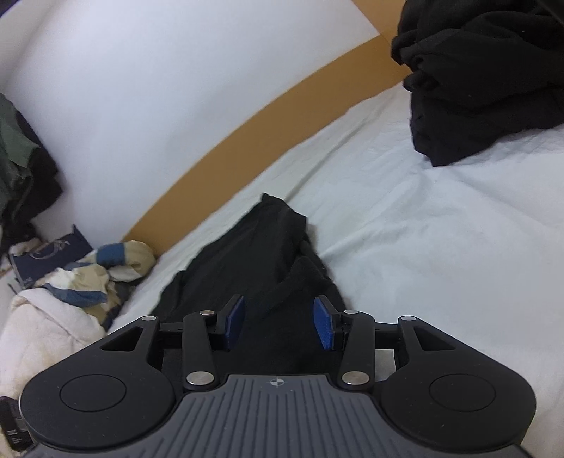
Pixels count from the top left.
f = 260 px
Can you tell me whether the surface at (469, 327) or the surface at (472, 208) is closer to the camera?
It looks like the surface at (469, 327) is nearer.
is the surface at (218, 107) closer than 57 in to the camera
Yes.
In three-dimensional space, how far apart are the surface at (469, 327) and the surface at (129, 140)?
Straight line: 52.8 in.
